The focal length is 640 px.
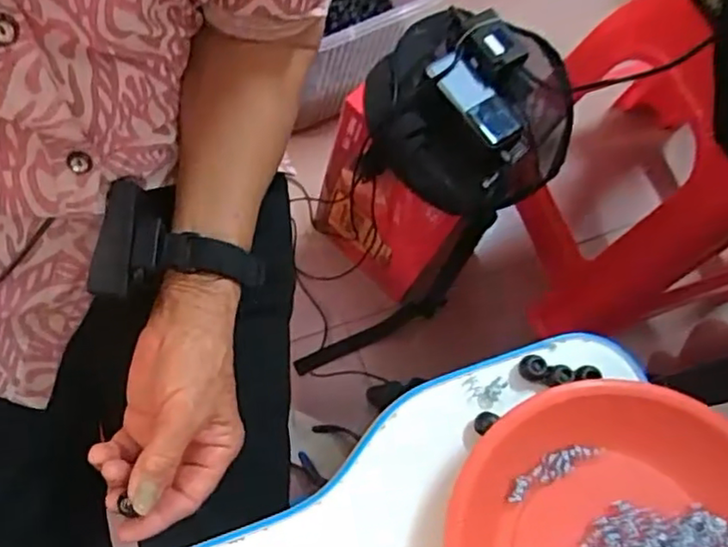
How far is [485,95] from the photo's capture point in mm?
804

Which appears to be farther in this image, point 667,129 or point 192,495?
point 667,129

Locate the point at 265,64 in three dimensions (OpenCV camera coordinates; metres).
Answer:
(-0.067, -0.133, 0.427)

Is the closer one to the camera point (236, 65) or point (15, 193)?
point (15, 193)

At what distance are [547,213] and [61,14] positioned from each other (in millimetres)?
841

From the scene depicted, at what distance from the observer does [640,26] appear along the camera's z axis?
0.834 metres

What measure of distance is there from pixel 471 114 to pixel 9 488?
62.8cm

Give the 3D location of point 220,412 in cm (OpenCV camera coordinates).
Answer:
(-8.6, 8.2, 36.4)

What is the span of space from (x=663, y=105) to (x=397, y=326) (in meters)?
0.634

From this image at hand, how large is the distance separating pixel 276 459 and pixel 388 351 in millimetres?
581

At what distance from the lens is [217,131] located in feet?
1.370

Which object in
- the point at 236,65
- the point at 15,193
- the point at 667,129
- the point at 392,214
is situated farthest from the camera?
the point at 667,129

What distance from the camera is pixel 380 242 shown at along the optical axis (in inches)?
38.96

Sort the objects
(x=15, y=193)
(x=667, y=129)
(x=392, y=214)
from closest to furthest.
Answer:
1. (x=15, y=193)
2. (x=392, y=214)
3. (x=667, y=129)

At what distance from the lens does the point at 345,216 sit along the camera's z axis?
1020mm

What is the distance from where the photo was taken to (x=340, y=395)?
3.343 ft

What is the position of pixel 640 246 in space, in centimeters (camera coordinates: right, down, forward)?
(34.6, -2.7, 92.3)

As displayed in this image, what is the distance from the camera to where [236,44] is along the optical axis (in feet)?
1.422

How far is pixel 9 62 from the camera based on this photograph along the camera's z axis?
0.971 feet

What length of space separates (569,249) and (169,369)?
76.8cm

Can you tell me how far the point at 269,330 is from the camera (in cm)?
50.6

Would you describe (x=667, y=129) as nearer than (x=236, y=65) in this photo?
No

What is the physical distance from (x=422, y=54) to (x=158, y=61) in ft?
1.712
